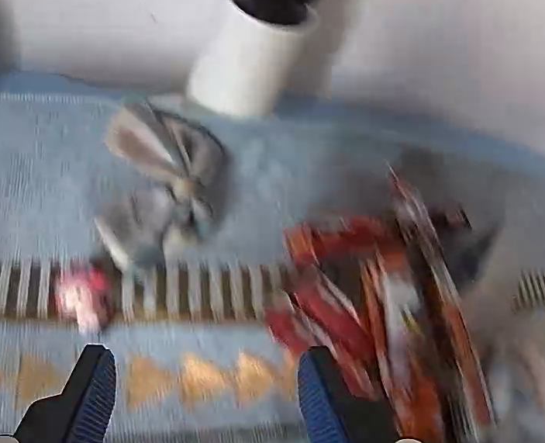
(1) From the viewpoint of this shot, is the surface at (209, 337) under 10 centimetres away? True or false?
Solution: false
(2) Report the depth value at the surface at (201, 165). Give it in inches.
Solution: roughly 8.7 inches
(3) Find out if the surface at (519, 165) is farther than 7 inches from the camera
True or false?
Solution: true
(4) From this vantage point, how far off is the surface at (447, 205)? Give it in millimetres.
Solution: roughly 313 millimetres
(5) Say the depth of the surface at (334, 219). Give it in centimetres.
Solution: roughly 25.9 centimetres
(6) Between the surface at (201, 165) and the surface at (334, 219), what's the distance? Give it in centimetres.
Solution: roughly 8.1 centimetres
